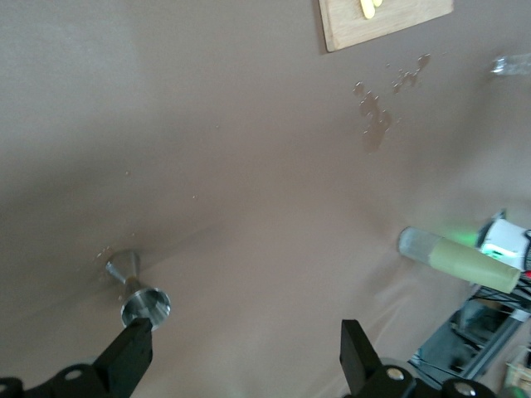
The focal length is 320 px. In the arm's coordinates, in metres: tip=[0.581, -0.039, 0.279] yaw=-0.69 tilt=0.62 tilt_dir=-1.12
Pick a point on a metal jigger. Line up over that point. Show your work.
Metal jigger: at (144, 302)
Spot straight below the gripper: (130, 191)
Gap right in the image ≈ -0.019 m (as if seen from straight overhead; perspective puts the point's pixel right of the landing spot)
Gap up in the image ≈ -0.105 m
Image right, in the arm's axes = (cos(yaw), sin(yaw)) = (cos(-0.69), sin(-0.69)) = (0.771, -0.637)
Image up, in the arm's axes = (-sin(yaw), cos(yaw)) = (0.637, 0.771)
Move = gap right * image right + gap up * image up = -0.019 * (0.771, -0.637) + (-0.105) * (0.637, 0.771) = (-0.082, -0.069) m
New position = tip + move = (0.581, -0.039) + (-0.082, -0.069) = (0.499, -0.108) m
Distance to move = sqrt((-0.082)^2 + (-0.069)^2) = 0.107 m
Lined up already (within 0.02 m)? 0.107 >= 0.02, so no
